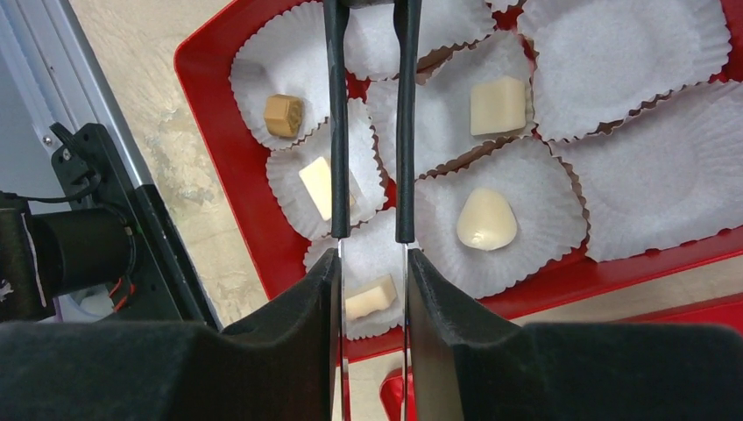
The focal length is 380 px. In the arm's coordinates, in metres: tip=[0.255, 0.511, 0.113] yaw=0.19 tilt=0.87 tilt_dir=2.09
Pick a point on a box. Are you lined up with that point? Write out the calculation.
Box: at (576, 278)
Going straight down, the gripper lands at: (423, 231)
Error right in the image ~ 0.079 m
Error up in the image ~ -0.018 m
Image right, in the arm's axes = (cos(yaw), sin(yaw)) = (cos(0.19), sin(0.19)) = (0.982, 0.189)
Image up, in the arm's axes = (-sin(yaw), cos(yaw)) = (-0.189, 0.982)
Move = error right * image right + error up * image up = 0.079 * (0.982, 0.189) + (-0.018) * (-0.189, 0.982) = (0.081, -0.003) m
New position = tip + move = (0.255, 0.511) + (0.081, -0.003) = (0.336, 0.508) m
Distance to move = sqrt(0.081**2 + (-0.003)**2) = 0.081 m
Lined up (within 0.02 m)? 0.081 >= 0.02, so no
